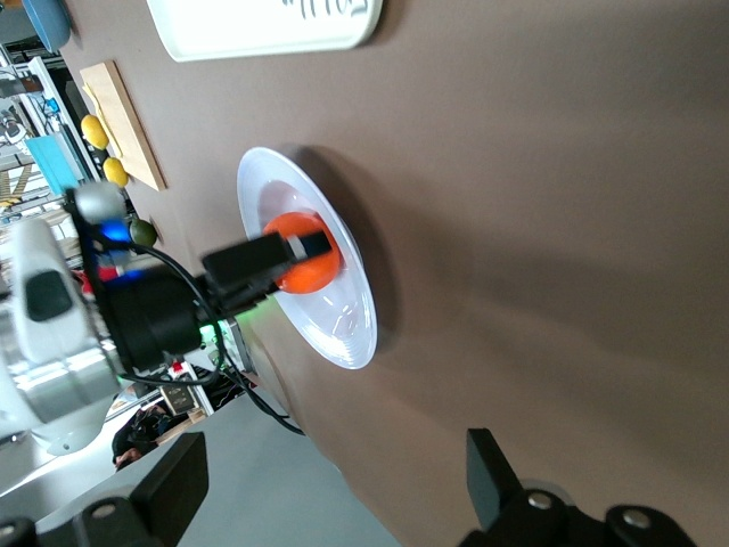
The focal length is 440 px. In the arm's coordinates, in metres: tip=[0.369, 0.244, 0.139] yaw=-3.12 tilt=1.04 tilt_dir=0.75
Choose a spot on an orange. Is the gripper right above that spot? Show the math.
Orange: at (310, 276)
Where the gripper would land: (552, 281)
Error right in the picture ≈ -0.175 m
Error up in the picture ≈ -0.092 m
Picture right, in the arm's axes = (cos(yaw), sin(yaw)) = (cos(-3.12), sin(-3.12)) = (-1.000, -0.022)
Picture up, in the arm's axes = (-sin(yaw), cos(yaw)) = (0.022, -1.000)
Move = error right × picture right + error up × picture up = -0.175 × (-1.000, -0.022) + (-0.092) × (0.022, -1.000) = (0.173, 0.096) m
Target = tip + move = (0.369, 0.244) + (0.173, 0.096) = (0.542, 0.340) m
Distance to move = √(0.173² + 0.096²) = 0.198 m
Lined up (within 0.02 m)? 0.198 ≥ 0.02, so no
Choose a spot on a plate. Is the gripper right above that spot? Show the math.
Plate: at (335, 318)
Where the gripper would land: (552, 281)
Error right in the picture ≈ -0.180 m
Error up in the picture ≈ -0.166 m
Picture right, in the arm's axes = (cos(yaw), sin(yaw)) = (cos(-3.12), sin(-3.12)) = (-1.000, -0.022)
Picture up, in the arm's axes = (-sin(yaw), cos(yaw)) = (0.022, -1.000)
Move = error right × picture right + error up × picture up = -0.180 × (-1.000, -0.022) + (-0.166) × (0.022, -1.000) = (0.176, 0.170) m
Target = tip + move = (0.369, 0.244) + (0.176, 0.170) = (0.545, 0.414) m
Distance to move = √(0.176² + 0.170²) = 0.245 m
Lined up (within 0.02 m)? 0.245 ≥ 0.02, so no
